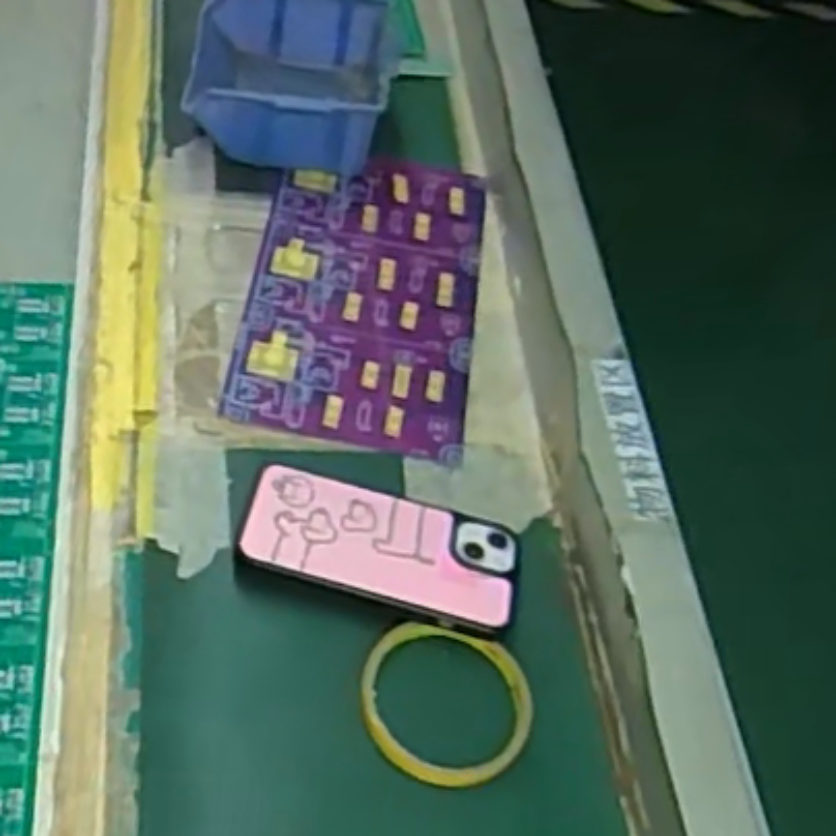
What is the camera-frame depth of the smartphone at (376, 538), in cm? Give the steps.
Opposite edges: (247, 507), (515, 586)
True span across the line of sight: about 14.7 cm
Span in the image = sqrt((515 - 247)^2 + (586 - 507)^2) = 279 px
Focal length: about 1170 px
Depth = focal length * true span / span in the image = 1170 * 14.7 / 279 = 61.6 cm
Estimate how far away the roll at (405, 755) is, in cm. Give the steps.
Opposite edges: (359, 704), (533, 704)
True span across the line of sight: about 8.6 cm
Span in the image = 533 - 359 = 174 px
Depth = focal length * true span / span in the image = 1170 * 8.6 / 174 = 57.8 cm
